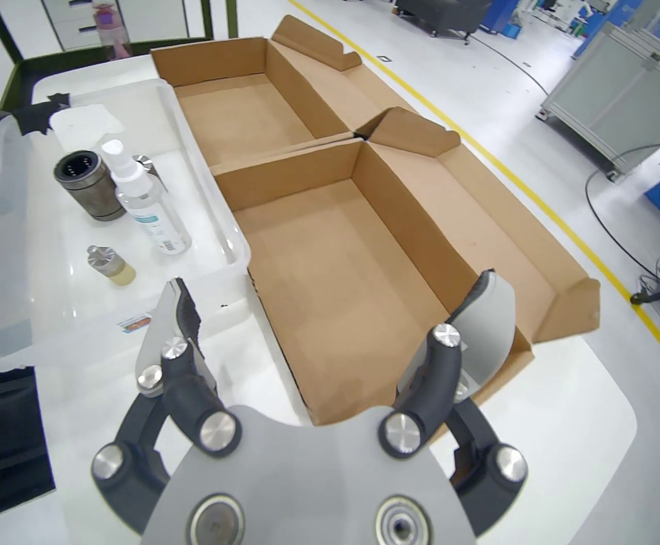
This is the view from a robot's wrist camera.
To get the small spray bottle at 146,206 more centred, should the arm rotate the camera a bit left?
=> yes
Would you need to subtract from the short metal plug at 111,262's x-coordinate to reach the centre's x?
=> no
